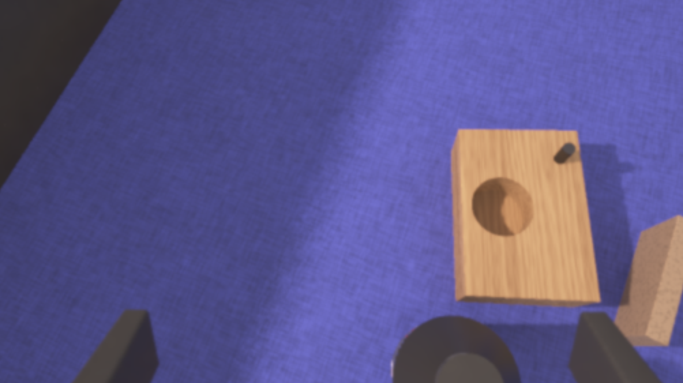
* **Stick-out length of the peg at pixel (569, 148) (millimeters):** 22
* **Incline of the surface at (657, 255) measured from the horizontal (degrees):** 90
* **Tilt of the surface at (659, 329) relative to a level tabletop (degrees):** 0
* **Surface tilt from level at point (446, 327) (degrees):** 56
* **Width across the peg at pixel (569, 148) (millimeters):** 9
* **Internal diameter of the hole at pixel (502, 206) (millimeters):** 45
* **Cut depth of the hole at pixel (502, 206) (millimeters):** 33
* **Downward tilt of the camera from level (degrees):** 72
